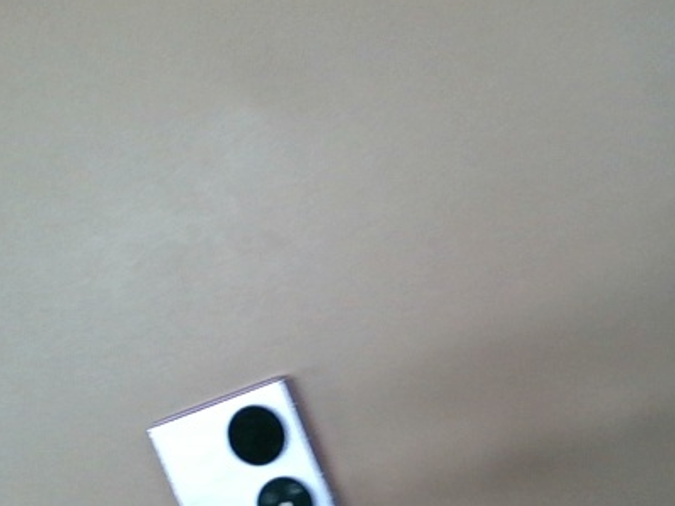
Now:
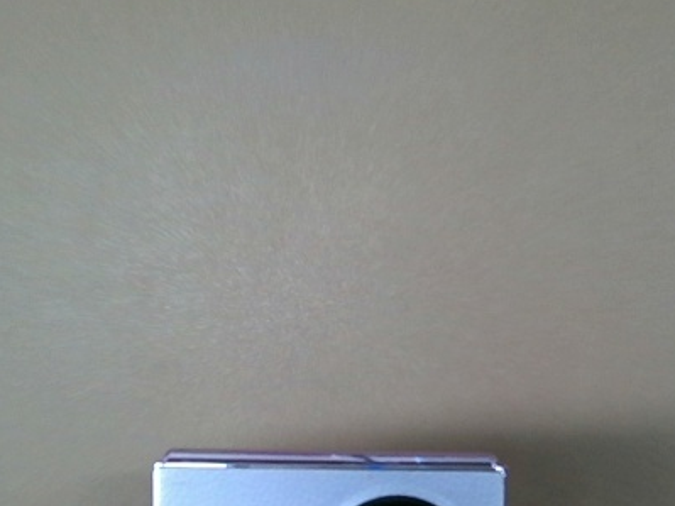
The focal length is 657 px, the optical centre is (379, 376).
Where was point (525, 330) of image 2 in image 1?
[323, 324]
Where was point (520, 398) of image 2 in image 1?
[329, 360]
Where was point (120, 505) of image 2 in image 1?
[144, 464]
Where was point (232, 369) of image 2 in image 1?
[180, 382]
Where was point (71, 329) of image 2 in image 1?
[93, 382]
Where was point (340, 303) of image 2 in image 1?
[225, 334]
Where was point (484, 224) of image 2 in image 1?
[287, 274]
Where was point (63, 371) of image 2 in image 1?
[95, 404]
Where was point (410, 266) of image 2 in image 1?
[255, 306]
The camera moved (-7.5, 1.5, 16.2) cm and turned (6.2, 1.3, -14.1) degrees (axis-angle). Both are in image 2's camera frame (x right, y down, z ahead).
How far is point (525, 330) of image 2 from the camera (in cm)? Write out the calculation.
Same point in image 1: (323, 324)
Lens distortion: small
Corrected for the turn = (323, 324) rotated by (-6.2, -1.3, 14.1) degrees = (314, 381)
Shift in x = 314 - 525 = -211 px
Pixels from centre = 314 - 379 = -65 px
Depth = (focal length * move right - pixels from centre * move ahead) / shift = (657 * (-7.5) - (-65) * 16.2) / (-211) = (-4927.5 - (-1053)) / (-211) = -3874.5 / (-211) = 18.4 cm
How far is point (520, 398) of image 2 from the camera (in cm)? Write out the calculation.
Same point in image 1: (329, 360)
Lens distortion: small
Corrected for the turn = (329, 360) rotated by (-6.2, -1.3, 14.1) degrees = (311, 417)
Shift in x = 311 - 520 = -209 px
Pixels from centre = 311 - 379 = -68 px
Depth = (focal length * move right - pixels from centre * move ahead) / shift = (657 * (-7.5) - (-68) * 16.2) / (-209) = (-4927.5 - (-1101.6)) / (-209) = -3825.9 / (-209) = 18.3 cm
